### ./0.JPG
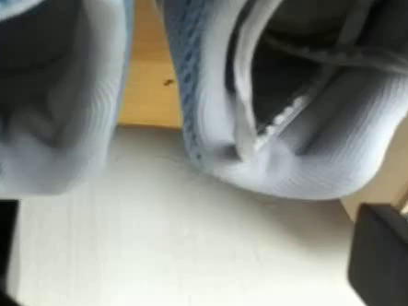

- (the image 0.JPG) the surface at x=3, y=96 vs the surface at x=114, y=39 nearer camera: The surface at x=114, y=39.
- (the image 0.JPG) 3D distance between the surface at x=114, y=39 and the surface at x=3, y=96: 5 centimeters.
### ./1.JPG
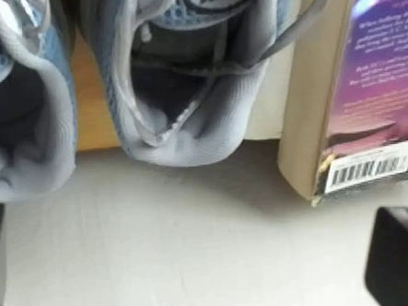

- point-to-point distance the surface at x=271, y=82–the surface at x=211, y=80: 8 centimeters.
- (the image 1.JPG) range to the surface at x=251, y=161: 48 centimeters.
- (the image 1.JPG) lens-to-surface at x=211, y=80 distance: 31 centimeters.
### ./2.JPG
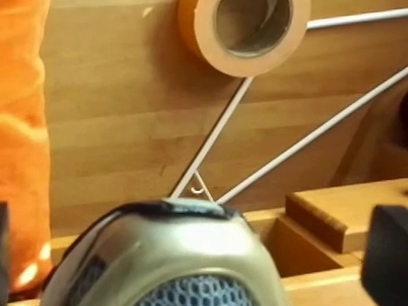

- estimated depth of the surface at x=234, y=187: 78 centimeters.
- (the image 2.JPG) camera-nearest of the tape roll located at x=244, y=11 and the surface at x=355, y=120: The tape roll located at x=244, y=11.
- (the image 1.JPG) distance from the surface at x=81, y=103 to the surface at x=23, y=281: 12 centimeters.
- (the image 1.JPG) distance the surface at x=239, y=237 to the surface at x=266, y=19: 21 centimeters.
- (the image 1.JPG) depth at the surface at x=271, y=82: 39 centimeters.
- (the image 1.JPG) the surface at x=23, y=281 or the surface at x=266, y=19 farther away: The surface at x=23, y=281.
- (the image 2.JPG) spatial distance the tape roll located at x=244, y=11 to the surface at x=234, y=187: 19 centimeters.
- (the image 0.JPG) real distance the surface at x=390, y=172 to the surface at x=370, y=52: 12 centimeters.
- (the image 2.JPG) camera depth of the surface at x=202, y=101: 73 centimeters.
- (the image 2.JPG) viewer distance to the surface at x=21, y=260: 46 centimeters.
